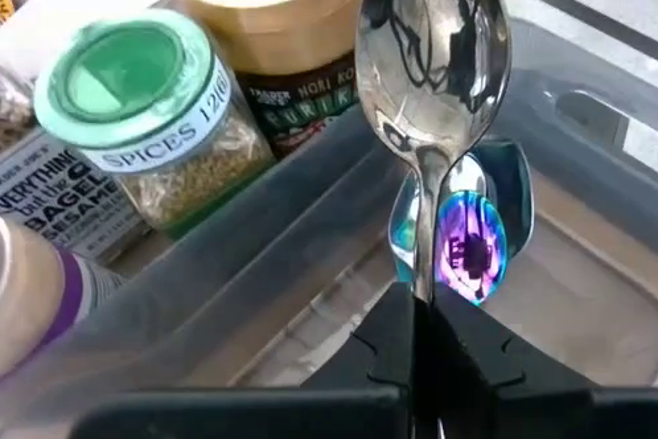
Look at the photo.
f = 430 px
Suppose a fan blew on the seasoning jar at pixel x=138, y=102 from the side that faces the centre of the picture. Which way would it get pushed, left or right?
left
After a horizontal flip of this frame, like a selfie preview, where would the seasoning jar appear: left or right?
right
